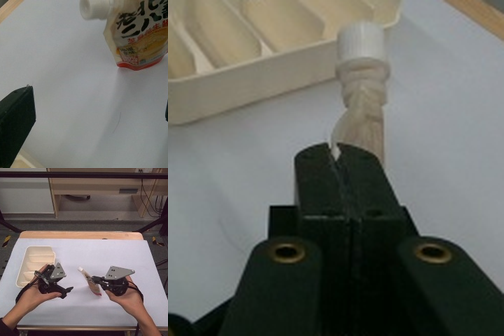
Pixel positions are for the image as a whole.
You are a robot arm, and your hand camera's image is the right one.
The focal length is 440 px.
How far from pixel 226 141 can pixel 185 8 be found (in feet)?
0.528

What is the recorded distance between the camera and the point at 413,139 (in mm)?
350

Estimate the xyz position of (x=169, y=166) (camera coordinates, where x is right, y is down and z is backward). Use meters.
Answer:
(-0.114, -0.001, -0.293)

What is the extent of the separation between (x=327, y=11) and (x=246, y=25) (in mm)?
99

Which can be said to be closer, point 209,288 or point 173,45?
point 209,288

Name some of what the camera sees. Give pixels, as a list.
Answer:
- white cap (362, 47)

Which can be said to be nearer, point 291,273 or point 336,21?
point 291,273

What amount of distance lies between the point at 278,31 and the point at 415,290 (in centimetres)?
35.0

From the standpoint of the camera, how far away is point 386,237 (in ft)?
0.262

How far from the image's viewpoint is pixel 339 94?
374 millimetres

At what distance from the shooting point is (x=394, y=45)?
0.438m

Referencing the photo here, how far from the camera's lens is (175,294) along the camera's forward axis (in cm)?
23.5

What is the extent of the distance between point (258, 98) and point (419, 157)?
131 millimetres

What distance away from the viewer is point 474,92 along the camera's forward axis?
15.92 inches

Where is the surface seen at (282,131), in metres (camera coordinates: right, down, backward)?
(-0.041, -0.028, -0.333)

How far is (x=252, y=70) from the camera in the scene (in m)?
0.311

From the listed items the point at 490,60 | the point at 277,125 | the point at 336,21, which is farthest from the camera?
the point at 490,60

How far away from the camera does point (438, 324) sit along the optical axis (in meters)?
0.059
